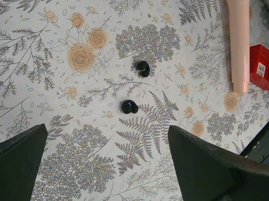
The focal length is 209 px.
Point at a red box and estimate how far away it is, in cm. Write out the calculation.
Position in the image: (266, 67)
Edges: (268, 49), (268, 90)
Size in pixels = 90 − 49 = 41 px
True size ≈ 8.8 cm
Distance from the camera = focal length × true size ÷ size in pixels = 209 × 8.8 ÷ 41 = 44.9 cm
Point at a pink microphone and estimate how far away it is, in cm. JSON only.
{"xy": [238, 34], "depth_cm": 40.4}
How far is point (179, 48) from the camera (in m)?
0.377
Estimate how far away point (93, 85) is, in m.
0.311
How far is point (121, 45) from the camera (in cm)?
33.1
